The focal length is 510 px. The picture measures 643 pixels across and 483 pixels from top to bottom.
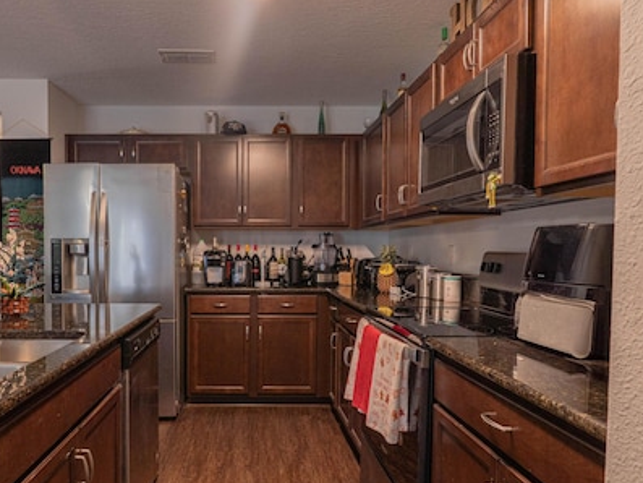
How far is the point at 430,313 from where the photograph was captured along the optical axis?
2.43 m

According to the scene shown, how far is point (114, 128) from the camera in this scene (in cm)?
429

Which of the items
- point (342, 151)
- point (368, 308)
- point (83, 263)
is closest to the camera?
point (368, 308)

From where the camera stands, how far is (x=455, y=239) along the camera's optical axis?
3.33 m

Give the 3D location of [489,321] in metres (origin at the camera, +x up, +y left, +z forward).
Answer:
(-0.34, -0.69, 2.26)

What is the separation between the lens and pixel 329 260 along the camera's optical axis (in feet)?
14.5

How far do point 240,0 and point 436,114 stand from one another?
1.14 m

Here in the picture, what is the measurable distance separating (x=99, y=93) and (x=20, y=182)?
947mm

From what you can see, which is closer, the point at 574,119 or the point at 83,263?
the point at 574,119

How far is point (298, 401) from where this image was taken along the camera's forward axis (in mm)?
3917

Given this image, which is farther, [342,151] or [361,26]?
[342,151]

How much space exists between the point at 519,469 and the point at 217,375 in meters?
2.87

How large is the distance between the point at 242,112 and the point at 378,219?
5.35ft

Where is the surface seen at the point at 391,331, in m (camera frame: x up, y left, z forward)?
(-0.36, -0.26, 2.08)

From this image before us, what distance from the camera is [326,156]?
169 inches

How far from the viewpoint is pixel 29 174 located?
3548 millimetres

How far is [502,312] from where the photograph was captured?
244cm

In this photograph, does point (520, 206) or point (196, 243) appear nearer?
point (520, 206)

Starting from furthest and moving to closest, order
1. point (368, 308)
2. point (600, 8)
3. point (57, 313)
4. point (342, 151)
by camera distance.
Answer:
point (342, 151) → point (368, 308) → point (57, 313) → point (600, 8)

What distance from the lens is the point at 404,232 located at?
14.2 ft

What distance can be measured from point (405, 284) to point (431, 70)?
1378mm

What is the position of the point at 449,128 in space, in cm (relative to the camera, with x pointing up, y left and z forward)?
(46, -51, 224)

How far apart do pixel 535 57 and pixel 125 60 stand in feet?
8.31
